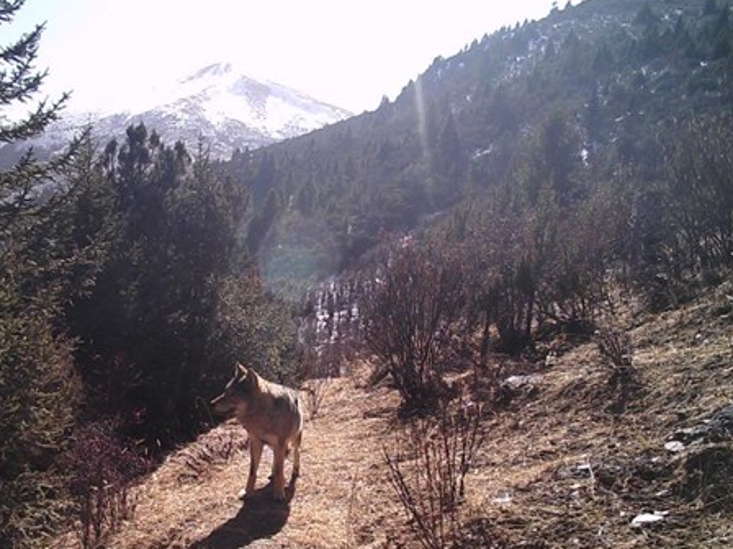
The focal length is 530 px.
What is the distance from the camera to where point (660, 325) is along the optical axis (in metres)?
8.78

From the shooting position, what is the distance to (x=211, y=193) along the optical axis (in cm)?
1529

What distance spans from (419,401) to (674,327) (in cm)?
369

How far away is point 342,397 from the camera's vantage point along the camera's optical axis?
1102 cm

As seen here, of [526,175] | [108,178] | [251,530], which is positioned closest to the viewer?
[251,530]

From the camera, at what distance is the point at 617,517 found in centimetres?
380

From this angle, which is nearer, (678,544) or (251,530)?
(678,544)

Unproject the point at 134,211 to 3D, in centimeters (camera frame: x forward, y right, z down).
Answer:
(1505, -687, -182)

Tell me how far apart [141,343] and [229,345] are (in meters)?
2.23

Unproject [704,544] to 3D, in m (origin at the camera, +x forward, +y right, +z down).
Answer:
(3.25, 1.90, 1.58)

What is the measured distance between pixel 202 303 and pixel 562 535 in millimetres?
11144

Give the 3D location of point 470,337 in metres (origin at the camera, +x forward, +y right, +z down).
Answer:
(11.48, 2.04, 1.38)

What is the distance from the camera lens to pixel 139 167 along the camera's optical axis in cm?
1660

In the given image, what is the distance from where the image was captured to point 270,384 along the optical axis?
245 inches

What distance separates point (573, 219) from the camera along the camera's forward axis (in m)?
16.5

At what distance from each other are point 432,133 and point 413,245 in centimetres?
7315

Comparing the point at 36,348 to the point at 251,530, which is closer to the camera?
the point at 251,530

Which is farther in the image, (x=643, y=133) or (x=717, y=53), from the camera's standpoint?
(x=717, y=53)

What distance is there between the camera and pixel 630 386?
20.2ft

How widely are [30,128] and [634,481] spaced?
1403 centimetres

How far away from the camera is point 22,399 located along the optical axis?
20.8 ft

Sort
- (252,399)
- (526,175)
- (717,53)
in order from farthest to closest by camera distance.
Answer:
(717,53), (526,175), (252,399)

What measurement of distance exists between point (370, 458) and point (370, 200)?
59.9 metres
